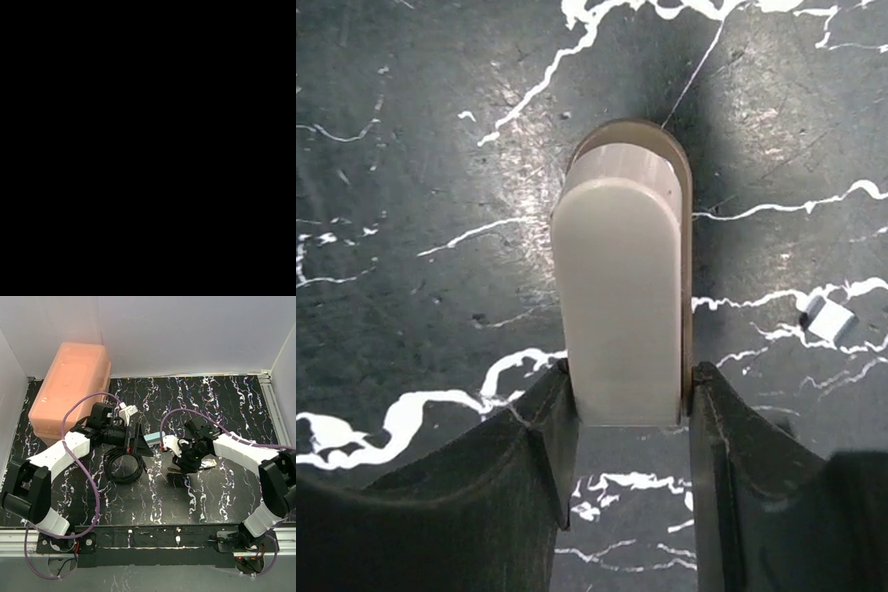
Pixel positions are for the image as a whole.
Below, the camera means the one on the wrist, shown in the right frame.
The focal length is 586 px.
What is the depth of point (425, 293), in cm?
17.9
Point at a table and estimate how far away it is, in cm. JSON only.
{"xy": [296, 151], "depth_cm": 16.5}
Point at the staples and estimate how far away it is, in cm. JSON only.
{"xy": [829, 319], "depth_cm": 17.8}
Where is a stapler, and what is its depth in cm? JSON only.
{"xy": [622, 263], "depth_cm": 9.9}
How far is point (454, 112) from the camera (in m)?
0.160
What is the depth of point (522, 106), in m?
0.159
